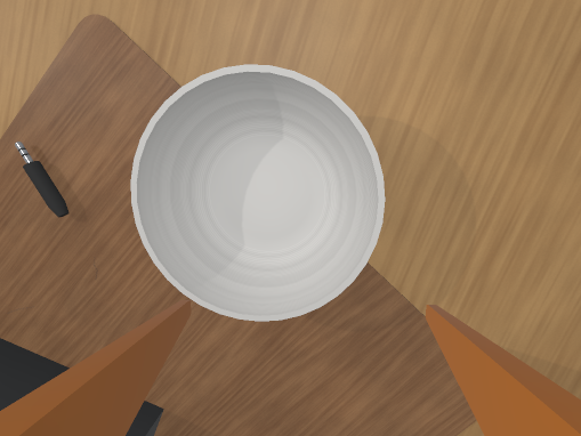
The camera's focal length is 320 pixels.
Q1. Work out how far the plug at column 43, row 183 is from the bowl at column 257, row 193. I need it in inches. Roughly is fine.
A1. 5 inches

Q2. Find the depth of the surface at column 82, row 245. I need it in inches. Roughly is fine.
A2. 8 inches

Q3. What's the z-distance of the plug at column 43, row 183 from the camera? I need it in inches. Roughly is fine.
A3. 8 inches

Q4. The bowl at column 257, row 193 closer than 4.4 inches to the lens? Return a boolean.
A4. False

